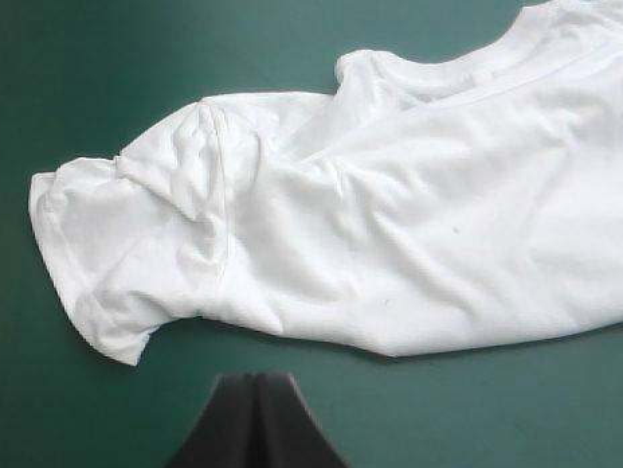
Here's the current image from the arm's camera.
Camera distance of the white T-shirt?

47.1 centimetres

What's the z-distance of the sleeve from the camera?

48.2 centimetres

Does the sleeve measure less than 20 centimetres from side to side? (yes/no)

yes

